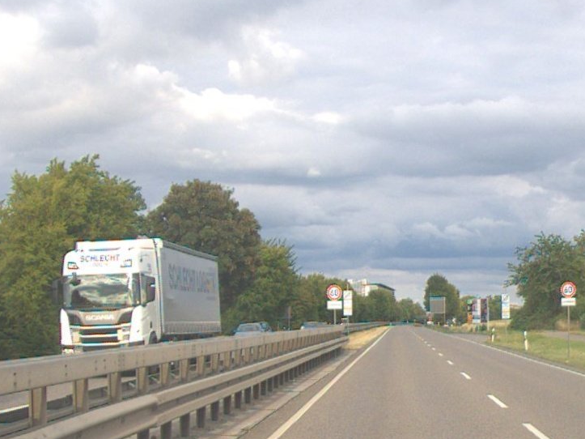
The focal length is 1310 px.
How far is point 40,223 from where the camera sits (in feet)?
224

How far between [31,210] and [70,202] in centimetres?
217

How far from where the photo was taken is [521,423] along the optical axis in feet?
61.8

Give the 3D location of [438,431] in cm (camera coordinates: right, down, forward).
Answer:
(195, 271, 1734)

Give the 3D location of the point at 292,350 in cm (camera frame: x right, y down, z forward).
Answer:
(0, 286, 2997)

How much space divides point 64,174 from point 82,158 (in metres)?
3.51

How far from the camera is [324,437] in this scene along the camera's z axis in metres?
16.6

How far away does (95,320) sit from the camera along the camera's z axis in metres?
38.5

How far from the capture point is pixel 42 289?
6669cm

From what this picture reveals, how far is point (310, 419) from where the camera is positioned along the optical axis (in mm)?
19636

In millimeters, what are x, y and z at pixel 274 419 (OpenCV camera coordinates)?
(-265, 2836, 19526)

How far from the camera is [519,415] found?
67.4 ft

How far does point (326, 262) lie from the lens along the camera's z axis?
54.0 metres

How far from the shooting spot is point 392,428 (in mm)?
18063
